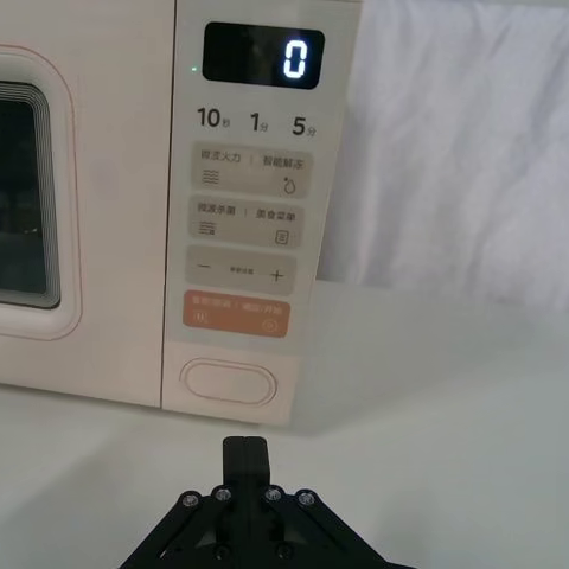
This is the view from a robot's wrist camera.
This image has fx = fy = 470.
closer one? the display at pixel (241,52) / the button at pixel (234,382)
The display.

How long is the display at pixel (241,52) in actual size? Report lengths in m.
Roughly 0.051 metres.

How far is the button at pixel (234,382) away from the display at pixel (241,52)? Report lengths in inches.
Roughly 6.9 inches.

